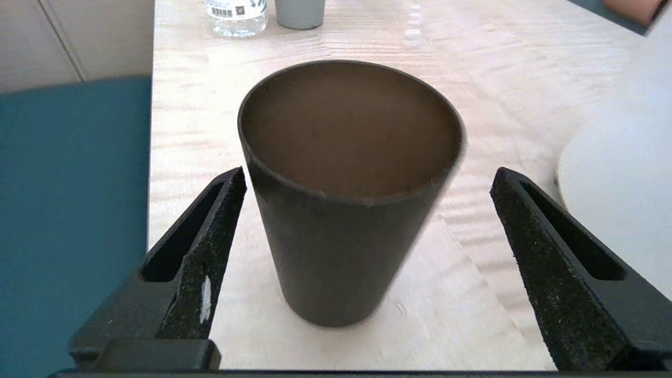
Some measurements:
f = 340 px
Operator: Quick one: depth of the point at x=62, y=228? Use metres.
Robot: 0.55
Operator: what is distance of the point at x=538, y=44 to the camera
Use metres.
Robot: 0.44
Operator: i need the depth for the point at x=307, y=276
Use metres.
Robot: 0.14
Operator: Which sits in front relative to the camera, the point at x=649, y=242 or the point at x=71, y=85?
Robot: point at x=649, y=242
